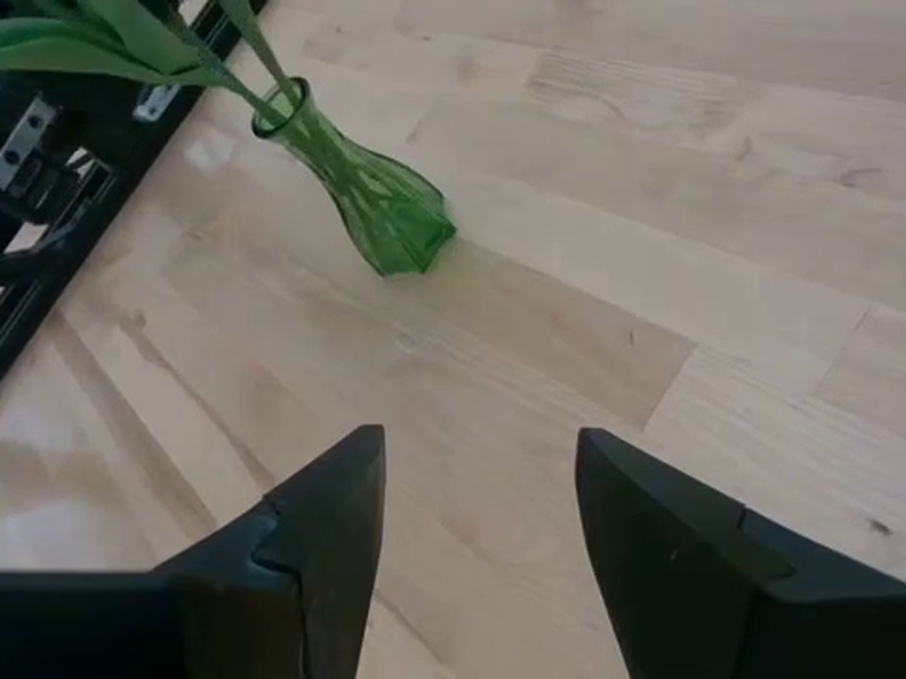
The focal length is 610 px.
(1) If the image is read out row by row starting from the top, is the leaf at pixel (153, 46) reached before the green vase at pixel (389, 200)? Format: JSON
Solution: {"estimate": "yes"}
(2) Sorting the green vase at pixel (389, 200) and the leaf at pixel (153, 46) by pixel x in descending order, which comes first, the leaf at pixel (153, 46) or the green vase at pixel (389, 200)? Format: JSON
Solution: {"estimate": "the green vase"}
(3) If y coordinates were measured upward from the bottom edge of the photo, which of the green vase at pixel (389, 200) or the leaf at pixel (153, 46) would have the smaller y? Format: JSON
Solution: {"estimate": "the green vase"}
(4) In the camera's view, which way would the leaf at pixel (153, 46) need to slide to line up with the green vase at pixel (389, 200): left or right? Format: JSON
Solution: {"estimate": "right"}
